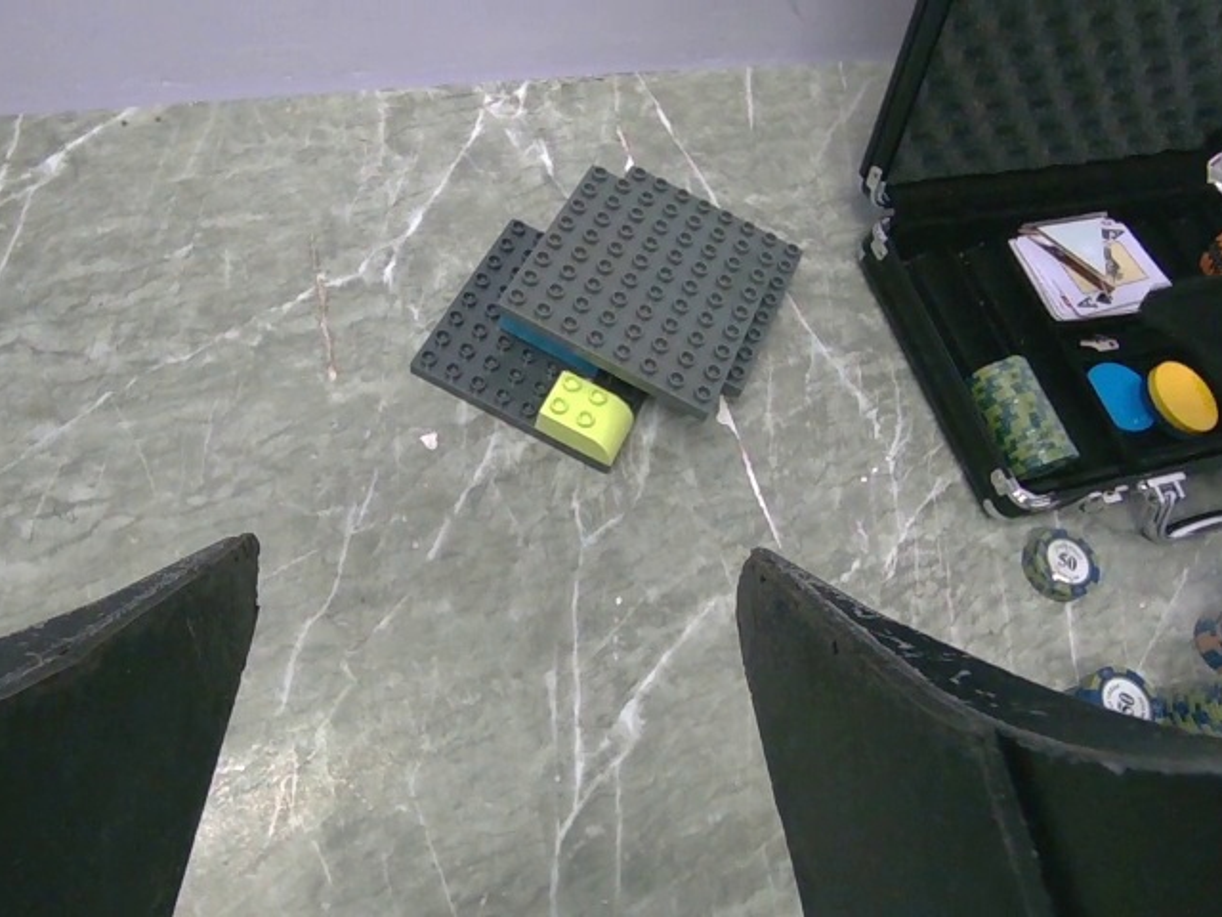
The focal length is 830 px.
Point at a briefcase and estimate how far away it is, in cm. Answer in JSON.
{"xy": [1068, 106], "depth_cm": 54.1}
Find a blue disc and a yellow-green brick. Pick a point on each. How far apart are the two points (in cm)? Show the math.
Blue disc: at (1117, 383), depth ≈ 53.4 cm
Yellow-green brick: at (583, 415), depth ≈ 44.9 cm
Offset in the image plane ≈ 35.7 cm
Depth offset = 53.4 - 44.9 = 8.5 cm
Total distance = √(offset in the image plane² + depth offset²) = √(35.7² + 8.5²) = 36.7 cm
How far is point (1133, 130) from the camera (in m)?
0.572
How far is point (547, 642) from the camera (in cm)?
42.5
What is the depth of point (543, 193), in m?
0.550
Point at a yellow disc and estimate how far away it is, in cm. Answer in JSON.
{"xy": [1180, 392], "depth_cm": 52.7}
